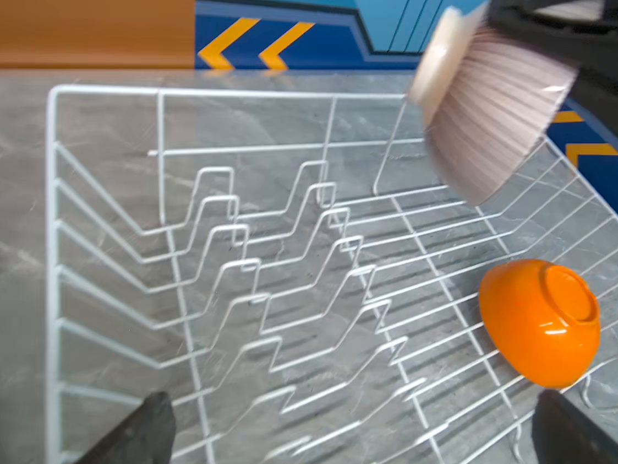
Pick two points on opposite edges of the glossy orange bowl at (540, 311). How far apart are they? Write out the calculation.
Actual span ≈ 10.1 cm
Opposite edges: (498, 350), (588, 287)
Apparent span = √((588 - 498)² + (350 - 287)²) = 110 px
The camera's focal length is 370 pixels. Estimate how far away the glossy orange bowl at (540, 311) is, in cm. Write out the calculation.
Distance = focal length · actual span / apparent span = 370 · 10.1 / 110 = 34.0 cm
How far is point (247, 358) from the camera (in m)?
0.29
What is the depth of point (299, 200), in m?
0.40
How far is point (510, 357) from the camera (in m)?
0.33
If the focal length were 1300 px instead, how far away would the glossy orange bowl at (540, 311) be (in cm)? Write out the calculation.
Distance = focal length · actual span / apparent span = 1300 · 10.1 / 110 = 119.4 cm
